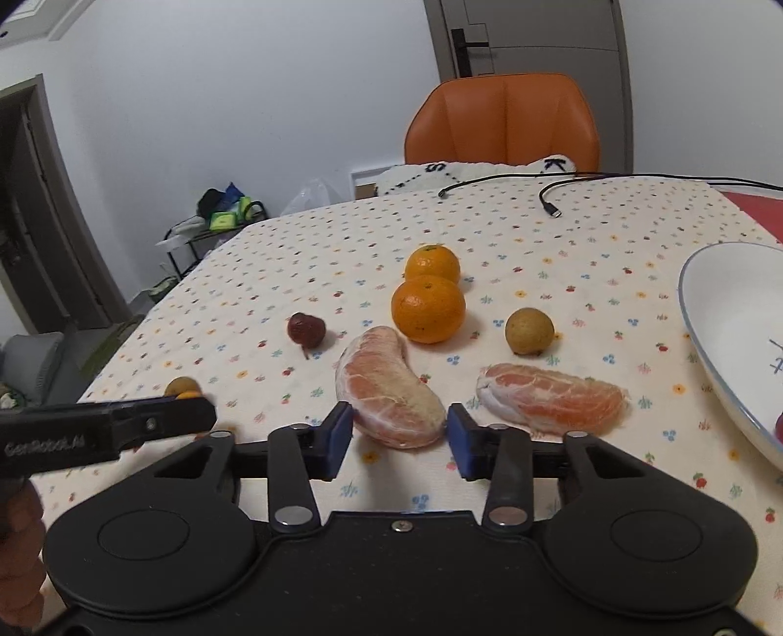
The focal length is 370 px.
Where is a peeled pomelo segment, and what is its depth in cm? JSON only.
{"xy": [387, 387], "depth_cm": 17.0}
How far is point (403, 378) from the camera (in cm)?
17.7
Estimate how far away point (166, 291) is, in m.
1.85
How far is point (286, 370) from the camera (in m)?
0.23
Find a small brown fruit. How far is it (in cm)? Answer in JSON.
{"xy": [530, 330], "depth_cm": 18.8}
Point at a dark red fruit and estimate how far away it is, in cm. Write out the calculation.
Pixel: (306, 330)
Endpoints: (286, 327), (325, 337)
Span in pixels = sqrt((325 - 286)^2 + (337 - 327)^2) = 40 px
True span: about 2.7 cm
Depth = focal length * true span / span in pixels = 370 * 2.7 / 40 = 25.0 cm
